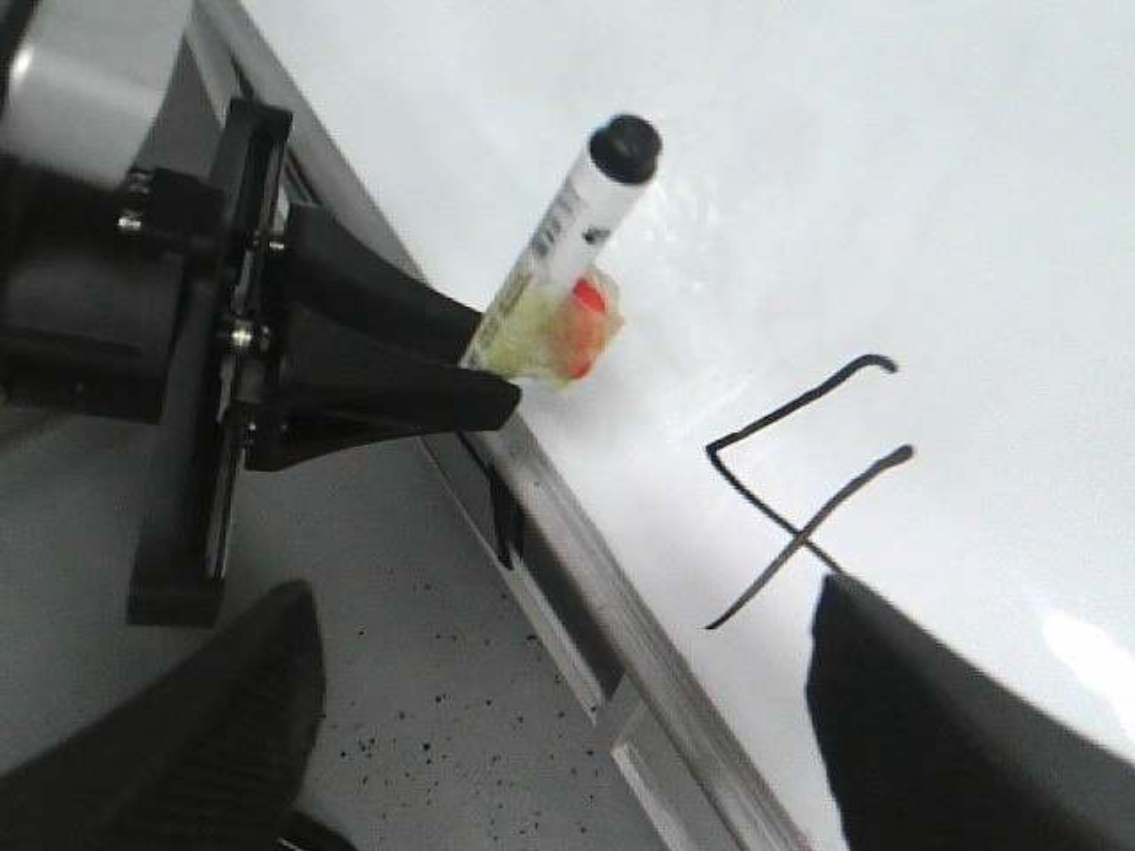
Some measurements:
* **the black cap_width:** 0.014 m
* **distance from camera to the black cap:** 0.174 m
